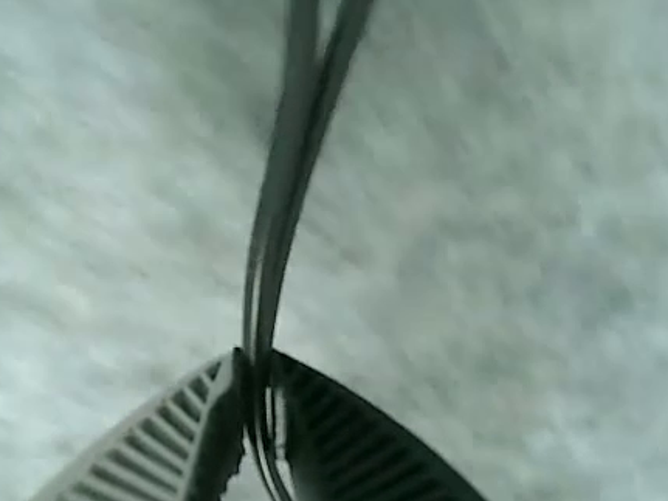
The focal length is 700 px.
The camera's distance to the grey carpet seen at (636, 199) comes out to 159 mm.
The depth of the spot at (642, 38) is 145 mm.
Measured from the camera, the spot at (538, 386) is 178 mm away.
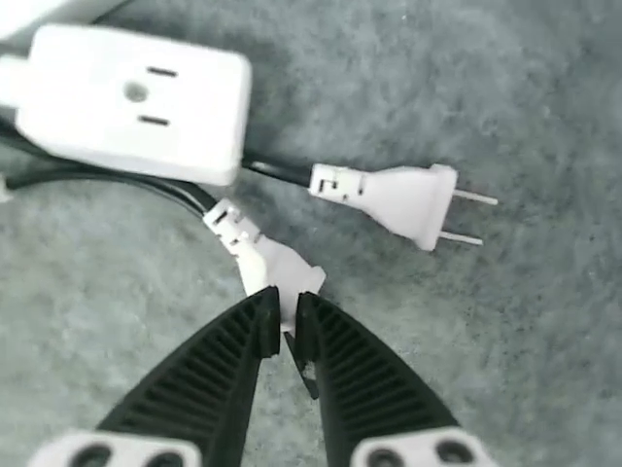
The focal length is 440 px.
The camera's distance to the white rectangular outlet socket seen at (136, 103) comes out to 98 mm.
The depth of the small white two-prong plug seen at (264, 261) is 127 mm.
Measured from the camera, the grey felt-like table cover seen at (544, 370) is 149 mm away.
